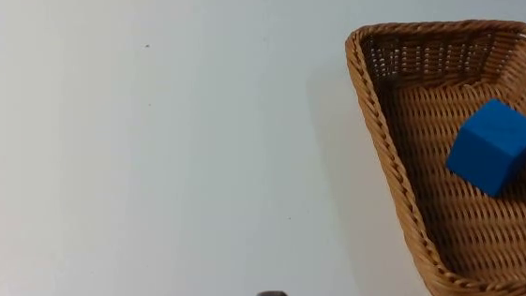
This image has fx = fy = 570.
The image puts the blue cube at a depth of 465 millimetres.
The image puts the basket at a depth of 473 millimetres.
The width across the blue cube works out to 62 millimetres.
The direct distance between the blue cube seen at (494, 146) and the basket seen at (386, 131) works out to 85 millimetres.
